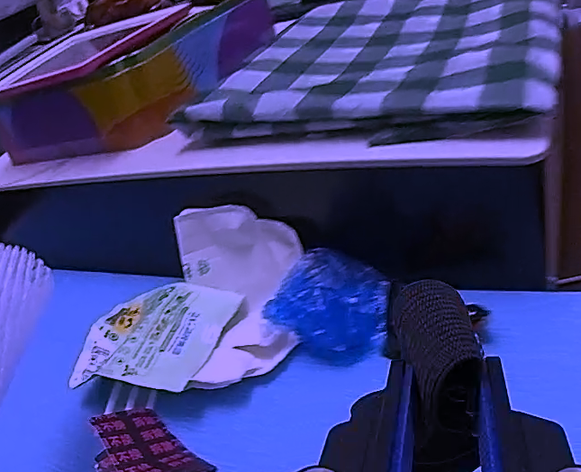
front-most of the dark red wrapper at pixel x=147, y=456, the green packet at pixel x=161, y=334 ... The dark red wrapper
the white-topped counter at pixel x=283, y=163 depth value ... 345 mm
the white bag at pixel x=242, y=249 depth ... 385 mm
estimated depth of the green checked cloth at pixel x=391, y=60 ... 402 mm
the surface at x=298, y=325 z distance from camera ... 328 mm
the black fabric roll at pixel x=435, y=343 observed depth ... 119 mm
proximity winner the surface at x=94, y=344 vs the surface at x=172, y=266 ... The surface at x=94, y=344
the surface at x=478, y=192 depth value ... 300 mm
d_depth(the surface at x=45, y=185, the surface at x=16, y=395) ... 69 mm
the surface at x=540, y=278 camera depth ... 324 mm
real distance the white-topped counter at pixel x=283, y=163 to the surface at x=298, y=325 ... 99 mm
